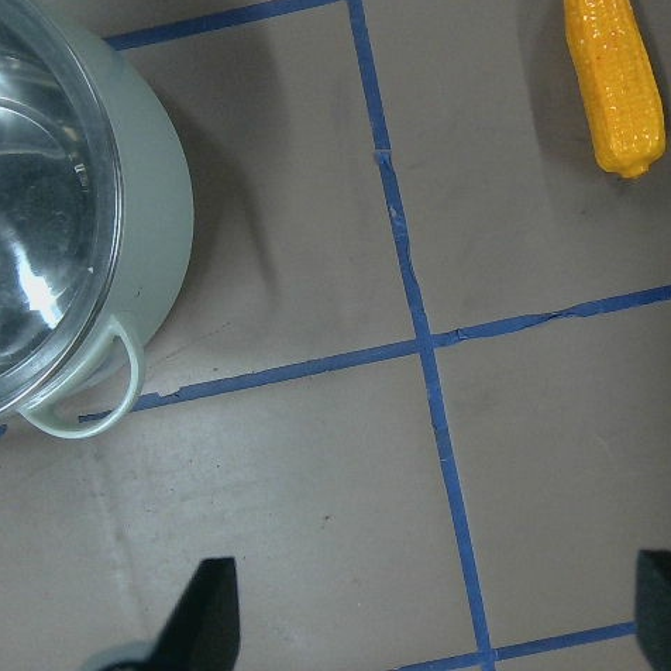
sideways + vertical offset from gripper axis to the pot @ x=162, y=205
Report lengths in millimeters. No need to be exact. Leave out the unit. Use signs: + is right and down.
-128, -108
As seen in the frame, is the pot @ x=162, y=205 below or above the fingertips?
above
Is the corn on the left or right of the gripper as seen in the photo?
right
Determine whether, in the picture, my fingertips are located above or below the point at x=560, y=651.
above
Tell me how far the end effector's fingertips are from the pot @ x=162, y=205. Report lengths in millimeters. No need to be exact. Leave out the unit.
254
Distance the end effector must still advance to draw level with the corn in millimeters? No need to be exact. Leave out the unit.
251
